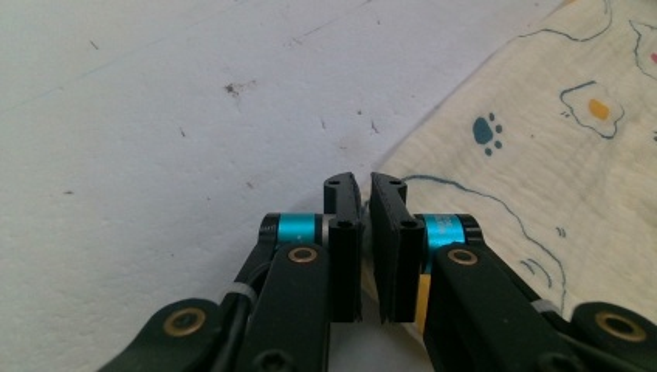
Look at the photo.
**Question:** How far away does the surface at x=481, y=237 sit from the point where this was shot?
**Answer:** Close to 7.6 cm.

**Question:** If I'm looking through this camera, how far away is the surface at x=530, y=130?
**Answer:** About 13.9 cm from the camera.

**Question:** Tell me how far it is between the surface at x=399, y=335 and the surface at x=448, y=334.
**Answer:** 3.4 cm

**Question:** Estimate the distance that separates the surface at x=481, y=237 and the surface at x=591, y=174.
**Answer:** About 8.5 cm, straight-line.

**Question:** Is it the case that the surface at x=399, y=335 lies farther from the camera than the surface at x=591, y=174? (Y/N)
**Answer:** N

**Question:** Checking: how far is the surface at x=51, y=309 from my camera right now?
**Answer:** Close to 8.7 cm.

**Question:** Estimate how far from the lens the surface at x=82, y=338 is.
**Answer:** Estimated at 8.5 cm.

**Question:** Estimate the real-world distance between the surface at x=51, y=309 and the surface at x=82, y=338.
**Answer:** Somewhere around 1.2 cm.

